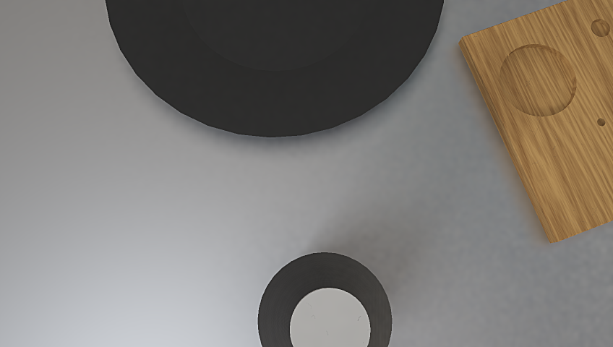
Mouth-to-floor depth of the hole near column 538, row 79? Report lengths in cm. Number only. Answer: 0.6
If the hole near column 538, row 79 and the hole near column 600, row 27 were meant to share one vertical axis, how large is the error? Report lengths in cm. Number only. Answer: 6.3
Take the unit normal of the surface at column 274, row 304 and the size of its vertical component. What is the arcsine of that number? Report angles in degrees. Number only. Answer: 30
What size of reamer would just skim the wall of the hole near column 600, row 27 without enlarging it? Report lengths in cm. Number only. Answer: 1.4
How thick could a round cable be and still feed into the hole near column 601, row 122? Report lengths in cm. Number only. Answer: 0.6
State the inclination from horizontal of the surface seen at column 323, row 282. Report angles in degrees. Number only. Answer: 61
